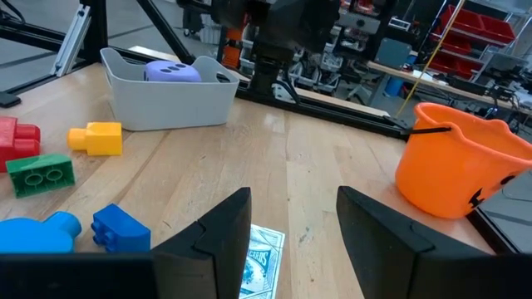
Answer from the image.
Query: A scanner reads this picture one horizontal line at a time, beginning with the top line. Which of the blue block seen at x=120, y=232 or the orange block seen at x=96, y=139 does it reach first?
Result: the orange block
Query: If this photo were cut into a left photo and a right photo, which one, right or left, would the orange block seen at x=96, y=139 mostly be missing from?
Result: right
